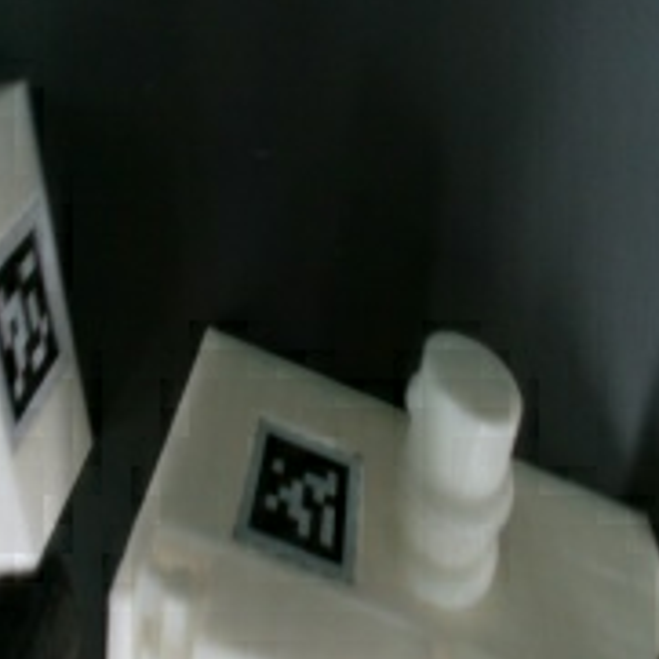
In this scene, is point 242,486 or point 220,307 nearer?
point 242,486

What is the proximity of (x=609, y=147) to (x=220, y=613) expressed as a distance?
102 millimetres

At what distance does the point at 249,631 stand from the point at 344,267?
0.196 ft

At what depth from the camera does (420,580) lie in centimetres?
11.6

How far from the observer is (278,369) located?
0.149 m

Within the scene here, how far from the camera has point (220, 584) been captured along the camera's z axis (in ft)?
0.353

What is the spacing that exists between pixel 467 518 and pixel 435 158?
0.163 feet

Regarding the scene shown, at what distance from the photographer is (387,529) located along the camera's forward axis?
125 millimetres

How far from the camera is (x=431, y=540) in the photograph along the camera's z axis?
0.376ft

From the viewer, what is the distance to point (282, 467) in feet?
0.421

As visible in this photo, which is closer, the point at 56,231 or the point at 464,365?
the point at 464,365

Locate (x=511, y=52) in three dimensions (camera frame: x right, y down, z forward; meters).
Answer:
(0.041, -0.035, 0.128)

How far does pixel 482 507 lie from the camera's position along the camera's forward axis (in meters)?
0.112

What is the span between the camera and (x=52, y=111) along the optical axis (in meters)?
0.142

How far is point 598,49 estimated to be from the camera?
12.6 cm

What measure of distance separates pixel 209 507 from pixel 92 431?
0.064m

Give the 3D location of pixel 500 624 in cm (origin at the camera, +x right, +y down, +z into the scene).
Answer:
(3.5, 3.4, 11.8)

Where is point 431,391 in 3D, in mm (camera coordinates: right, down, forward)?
(20, 7, 112)

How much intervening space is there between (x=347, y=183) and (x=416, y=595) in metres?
0.057
